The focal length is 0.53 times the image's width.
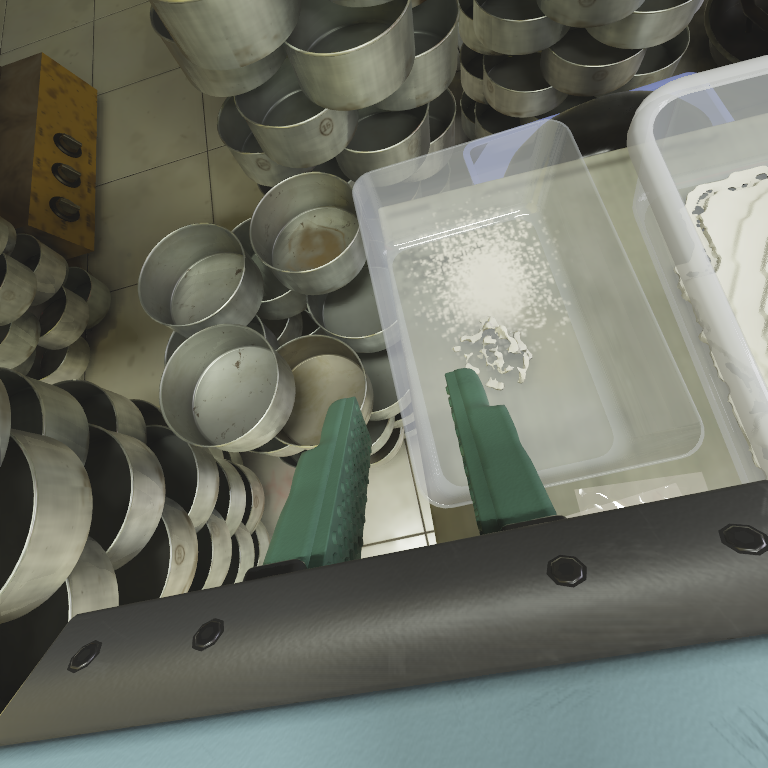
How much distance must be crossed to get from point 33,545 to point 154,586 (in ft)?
0.850

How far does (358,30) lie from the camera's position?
1.767 ft

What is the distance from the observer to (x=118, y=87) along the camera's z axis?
146.0 centimetres

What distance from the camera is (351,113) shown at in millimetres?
555

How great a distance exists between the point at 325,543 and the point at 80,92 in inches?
74.24

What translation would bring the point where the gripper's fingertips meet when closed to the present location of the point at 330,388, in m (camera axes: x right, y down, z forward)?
(-0.088, -0.002, 0.489)

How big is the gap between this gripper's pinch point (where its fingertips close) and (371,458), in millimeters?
739

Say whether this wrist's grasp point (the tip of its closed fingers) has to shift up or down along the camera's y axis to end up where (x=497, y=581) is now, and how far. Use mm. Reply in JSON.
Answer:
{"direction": "down", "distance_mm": 17}

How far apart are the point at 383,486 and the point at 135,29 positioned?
184.5 centimetres

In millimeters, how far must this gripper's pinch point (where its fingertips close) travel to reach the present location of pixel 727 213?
225

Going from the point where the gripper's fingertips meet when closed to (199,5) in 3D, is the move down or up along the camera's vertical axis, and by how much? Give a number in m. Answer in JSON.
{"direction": "up", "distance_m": 0.358}

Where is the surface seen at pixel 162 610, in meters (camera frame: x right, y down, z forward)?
(-0.035, 0.036, 0.068)

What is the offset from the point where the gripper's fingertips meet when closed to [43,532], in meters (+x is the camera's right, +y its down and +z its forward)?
(-0.288, 0.114, 0.200)

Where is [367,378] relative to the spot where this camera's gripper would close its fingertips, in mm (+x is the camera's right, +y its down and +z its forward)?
(-31, -16, 441)

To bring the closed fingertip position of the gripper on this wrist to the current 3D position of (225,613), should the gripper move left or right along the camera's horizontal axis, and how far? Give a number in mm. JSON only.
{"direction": "left", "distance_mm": 32}

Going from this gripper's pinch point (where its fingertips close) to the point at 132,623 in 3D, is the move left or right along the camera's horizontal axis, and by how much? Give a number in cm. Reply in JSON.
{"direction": "left", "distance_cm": 4.8}

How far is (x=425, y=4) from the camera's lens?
579 mm

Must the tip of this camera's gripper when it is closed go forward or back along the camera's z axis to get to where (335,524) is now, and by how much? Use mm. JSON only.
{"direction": "back", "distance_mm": 55}

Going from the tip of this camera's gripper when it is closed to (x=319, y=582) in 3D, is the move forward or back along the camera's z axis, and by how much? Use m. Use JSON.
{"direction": "back", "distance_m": 0.088}

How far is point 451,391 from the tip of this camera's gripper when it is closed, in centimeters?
2.5
